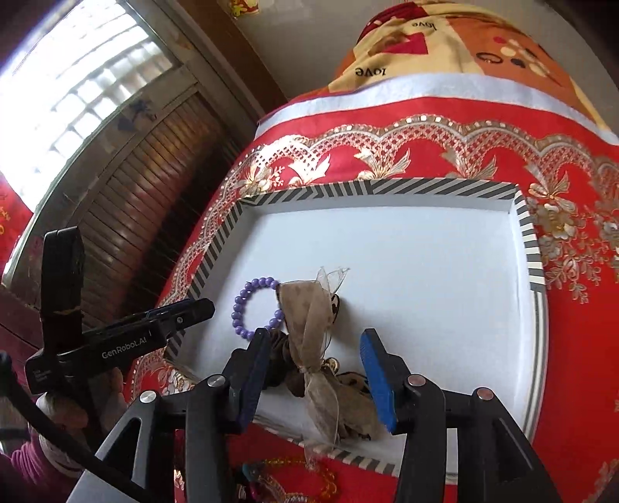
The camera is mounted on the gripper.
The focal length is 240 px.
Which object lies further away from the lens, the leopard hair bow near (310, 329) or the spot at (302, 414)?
The spot at (302, 414) is the more distant one.
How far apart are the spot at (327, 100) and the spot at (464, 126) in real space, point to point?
Just about 0.225 metres.
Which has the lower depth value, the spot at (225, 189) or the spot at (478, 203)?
The spot at (478, 203) is nearer.
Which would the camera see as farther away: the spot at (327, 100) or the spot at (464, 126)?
The spot at (327, 100) is the more distant one.
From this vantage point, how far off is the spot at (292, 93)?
0.612 metres.
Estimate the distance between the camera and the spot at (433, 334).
It's 0.158 metres away.
